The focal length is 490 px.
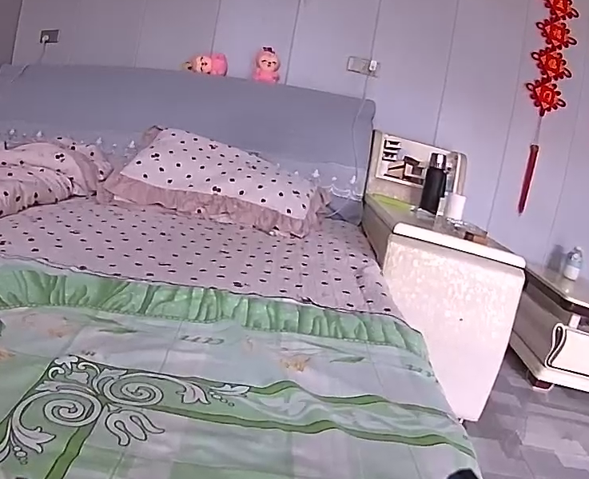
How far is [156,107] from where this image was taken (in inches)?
85.64

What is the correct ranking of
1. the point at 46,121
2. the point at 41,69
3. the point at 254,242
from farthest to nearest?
1. the point at 41,69
2. the point at 46,121
3. the point at 254,242

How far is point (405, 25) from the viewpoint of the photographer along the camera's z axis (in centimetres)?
237.3

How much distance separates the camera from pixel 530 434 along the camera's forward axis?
1.571 metres

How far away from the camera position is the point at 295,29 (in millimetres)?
2398

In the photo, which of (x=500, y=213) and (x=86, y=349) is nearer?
(x=86, y=349)

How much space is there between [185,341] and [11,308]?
31.2cm

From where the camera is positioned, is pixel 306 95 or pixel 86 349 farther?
pixel 306 95

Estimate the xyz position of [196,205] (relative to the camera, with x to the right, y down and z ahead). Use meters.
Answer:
(-0.350, -0.130, 1.771)

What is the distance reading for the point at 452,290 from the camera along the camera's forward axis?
1419 millimetres

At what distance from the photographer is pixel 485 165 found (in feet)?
8.158

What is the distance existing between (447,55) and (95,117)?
5.831ft

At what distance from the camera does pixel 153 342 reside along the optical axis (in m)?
0.707

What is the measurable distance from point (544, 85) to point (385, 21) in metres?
0.919

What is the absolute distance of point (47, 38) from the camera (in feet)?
7.900

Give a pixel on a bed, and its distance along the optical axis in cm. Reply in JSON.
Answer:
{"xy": [162, 407], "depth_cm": 53.9}

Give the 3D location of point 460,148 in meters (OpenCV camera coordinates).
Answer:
(0.875, -0.507, 2.480)

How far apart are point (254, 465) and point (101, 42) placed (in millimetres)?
2573
